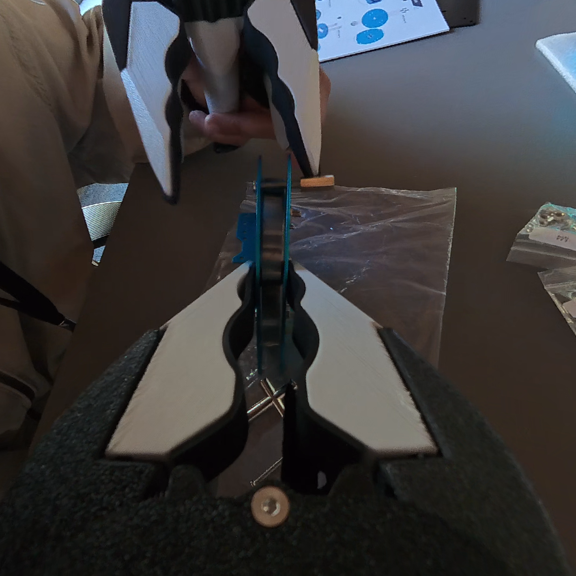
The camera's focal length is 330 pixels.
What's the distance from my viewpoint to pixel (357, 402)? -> approximately 73 mm
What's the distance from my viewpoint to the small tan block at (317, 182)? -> approximately 163 mm
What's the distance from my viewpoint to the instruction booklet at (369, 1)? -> approximately 467 mm
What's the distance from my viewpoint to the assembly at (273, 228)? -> approximately 137 mm
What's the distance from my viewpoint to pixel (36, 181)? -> approximately 294 mm
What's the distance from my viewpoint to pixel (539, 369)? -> approximately 188 mm
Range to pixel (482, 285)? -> approximately 220 mm
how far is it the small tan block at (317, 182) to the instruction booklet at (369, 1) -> approximately 465 mm
